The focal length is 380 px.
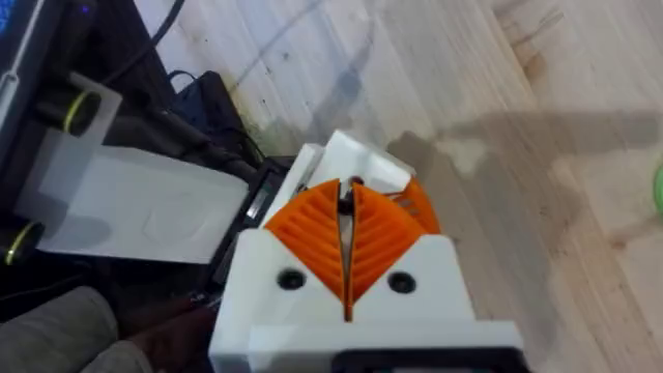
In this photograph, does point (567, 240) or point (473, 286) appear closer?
point (567, 240)

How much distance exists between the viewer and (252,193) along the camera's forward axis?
8.83 inches

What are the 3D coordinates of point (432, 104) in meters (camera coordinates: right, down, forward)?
(0.094, -0.075, 0.368)

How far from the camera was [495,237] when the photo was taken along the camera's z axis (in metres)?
0.36

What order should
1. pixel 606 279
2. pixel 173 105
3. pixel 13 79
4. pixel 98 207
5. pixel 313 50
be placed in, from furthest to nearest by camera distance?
pixel 173 105, pixel 313 50, pixel 606 279, pixel 98 207, pixel 13 79

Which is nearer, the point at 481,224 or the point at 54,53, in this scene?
the point at 54,53

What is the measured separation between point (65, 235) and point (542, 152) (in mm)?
353

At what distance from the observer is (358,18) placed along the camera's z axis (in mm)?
383

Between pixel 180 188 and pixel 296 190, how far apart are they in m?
0.06

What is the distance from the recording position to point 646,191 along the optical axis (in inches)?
12.37

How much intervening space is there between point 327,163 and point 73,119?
12.7cm

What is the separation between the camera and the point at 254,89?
437 millimetres

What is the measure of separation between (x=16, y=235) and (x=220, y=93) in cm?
31.6

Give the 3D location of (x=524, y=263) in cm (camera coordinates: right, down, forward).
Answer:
(17.7, 7.8, 35.6)

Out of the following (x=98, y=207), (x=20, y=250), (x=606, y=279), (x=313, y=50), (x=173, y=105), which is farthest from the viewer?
(x=173, y=105)

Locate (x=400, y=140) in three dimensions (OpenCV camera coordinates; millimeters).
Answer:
(65, -41, 384)

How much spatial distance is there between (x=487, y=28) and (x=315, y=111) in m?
0.18

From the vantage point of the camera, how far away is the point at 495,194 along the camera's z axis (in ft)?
1.17

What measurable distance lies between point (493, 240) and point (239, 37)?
351mm

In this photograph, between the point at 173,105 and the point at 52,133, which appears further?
the point at 173,105

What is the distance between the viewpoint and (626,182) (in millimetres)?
319

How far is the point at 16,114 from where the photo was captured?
131 millimetres

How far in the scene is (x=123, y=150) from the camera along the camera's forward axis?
0.585ft
